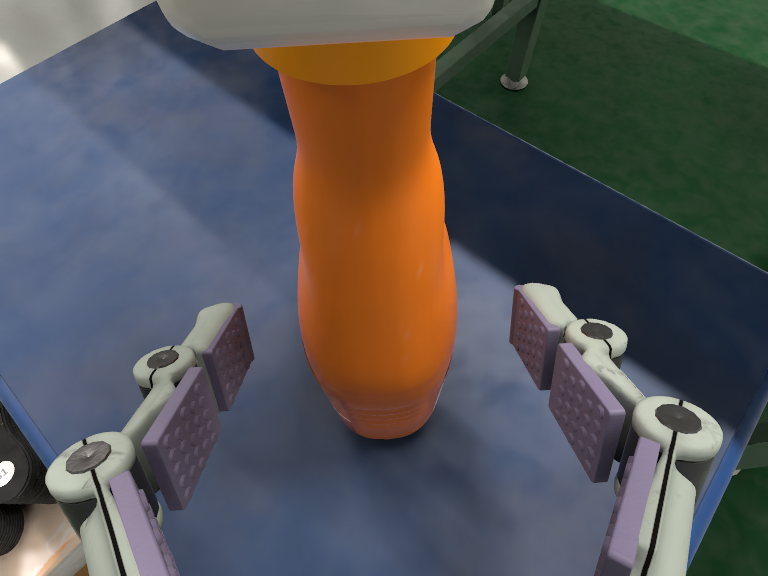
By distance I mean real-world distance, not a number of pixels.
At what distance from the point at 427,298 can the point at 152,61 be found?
0.338 metres

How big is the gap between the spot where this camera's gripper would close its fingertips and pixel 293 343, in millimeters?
89

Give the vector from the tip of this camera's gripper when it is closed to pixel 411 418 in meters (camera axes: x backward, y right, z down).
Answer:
(-0.013, 0.011, 0.032)

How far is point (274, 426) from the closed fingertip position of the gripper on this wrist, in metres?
0.090

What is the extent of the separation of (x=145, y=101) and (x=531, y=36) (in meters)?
0.939

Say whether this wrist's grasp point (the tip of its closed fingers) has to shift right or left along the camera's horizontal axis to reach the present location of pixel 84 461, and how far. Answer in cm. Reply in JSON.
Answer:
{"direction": "left", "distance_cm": 5.7}

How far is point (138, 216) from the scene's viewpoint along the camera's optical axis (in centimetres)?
25.5

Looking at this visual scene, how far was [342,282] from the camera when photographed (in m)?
0.096

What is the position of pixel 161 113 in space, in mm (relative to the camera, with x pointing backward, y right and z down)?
(-297, -156, -122)

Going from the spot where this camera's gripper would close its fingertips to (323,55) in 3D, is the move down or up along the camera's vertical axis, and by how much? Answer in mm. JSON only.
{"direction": "up", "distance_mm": 45}

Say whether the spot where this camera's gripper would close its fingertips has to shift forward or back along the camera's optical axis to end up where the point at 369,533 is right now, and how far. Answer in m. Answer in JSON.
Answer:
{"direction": "forward", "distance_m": 0.036}

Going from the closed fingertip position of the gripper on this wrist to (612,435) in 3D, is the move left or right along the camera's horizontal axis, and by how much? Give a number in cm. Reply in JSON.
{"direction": "right", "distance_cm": 5.0}

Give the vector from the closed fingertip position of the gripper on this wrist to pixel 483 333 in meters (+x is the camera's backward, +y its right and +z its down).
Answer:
(-0.075, 0.051, 0.008)

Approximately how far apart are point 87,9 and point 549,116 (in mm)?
933

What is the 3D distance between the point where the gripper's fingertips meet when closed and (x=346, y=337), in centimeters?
3.4

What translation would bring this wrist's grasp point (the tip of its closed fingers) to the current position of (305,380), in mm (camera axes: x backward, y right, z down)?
(-66, -37, 30)

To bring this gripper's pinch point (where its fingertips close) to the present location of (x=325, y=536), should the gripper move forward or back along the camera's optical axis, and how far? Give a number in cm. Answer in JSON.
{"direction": "forward", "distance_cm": 3.6}

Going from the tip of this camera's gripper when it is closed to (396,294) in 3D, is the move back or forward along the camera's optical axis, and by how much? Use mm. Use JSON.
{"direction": "back", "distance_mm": 41}

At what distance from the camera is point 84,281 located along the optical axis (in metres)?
0.235

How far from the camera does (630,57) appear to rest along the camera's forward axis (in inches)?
44.46
